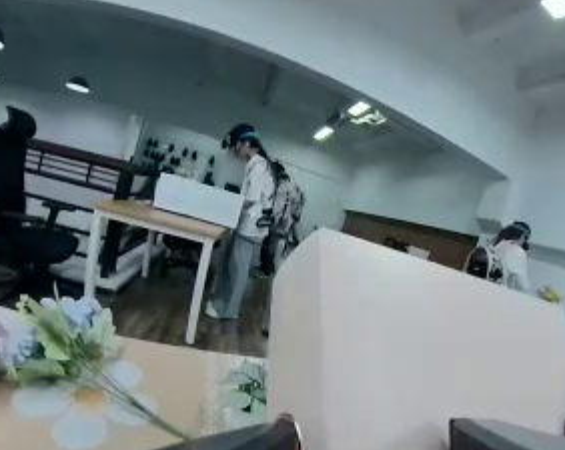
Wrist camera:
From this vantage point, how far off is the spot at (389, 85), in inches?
around 94.8 in

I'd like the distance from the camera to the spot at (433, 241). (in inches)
around 151.5 in

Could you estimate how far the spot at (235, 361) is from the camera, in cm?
around 50.6 cm

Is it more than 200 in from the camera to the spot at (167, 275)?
no

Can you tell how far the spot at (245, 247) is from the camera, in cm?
around 241.2 cm

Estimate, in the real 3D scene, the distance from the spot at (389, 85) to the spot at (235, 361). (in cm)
around 257.7 cm

